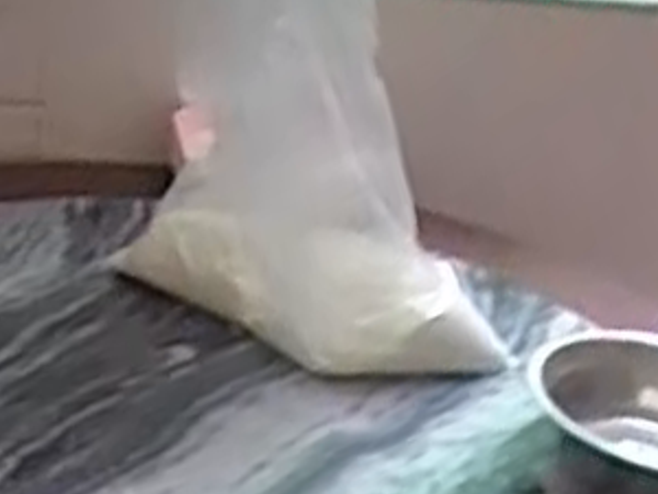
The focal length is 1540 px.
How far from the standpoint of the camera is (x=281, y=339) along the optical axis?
1042 mm

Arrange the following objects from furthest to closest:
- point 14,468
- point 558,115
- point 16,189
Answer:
1. point 558,115
2. point 16,189
3. point 14,468

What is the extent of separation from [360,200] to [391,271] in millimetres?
52

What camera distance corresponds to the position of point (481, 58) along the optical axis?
136.2cm

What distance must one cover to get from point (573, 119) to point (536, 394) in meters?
0.545

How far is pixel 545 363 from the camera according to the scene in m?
0.989

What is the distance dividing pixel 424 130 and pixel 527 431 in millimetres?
464

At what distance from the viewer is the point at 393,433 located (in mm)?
958

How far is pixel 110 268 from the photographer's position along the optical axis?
1.111 meters

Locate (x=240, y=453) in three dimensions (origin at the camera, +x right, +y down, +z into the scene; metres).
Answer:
(-0.052, 0.121, 0.909)

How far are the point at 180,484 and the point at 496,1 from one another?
61.7 cm

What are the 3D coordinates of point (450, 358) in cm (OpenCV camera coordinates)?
(8.0, 7.4, 102.9)

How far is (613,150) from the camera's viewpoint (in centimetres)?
153.0

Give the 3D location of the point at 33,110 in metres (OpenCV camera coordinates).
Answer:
(-0.260, -0.120, 1.349)

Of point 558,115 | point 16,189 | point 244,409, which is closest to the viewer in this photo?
point 244,409

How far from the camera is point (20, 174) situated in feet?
4.044

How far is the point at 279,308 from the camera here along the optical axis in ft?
3.424

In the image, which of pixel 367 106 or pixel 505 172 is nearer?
pixel 367 106

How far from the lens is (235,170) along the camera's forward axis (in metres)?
1.076

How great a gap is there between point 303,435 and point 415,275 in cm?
14.5

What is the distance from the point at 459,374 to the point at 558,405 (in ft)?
0.239

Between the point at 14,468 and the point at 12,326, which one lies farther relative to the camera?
the point at 12,326

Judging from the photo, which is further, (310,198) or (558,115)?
(558,115)
